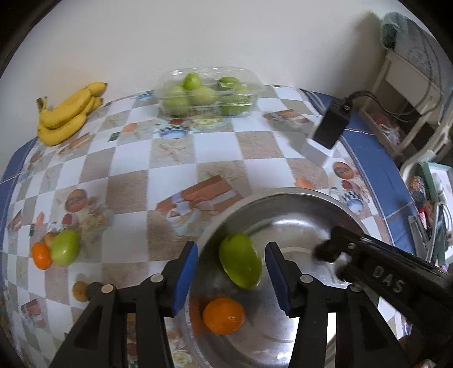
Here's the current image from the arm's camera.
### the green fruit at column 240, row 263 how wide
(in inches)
1.4

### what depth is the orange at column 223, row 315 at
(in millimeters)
124

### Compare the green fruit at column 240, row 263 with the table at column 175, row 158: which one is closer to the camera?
green fruit

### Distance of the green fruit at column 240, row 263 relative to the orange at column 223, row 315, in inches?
1.9

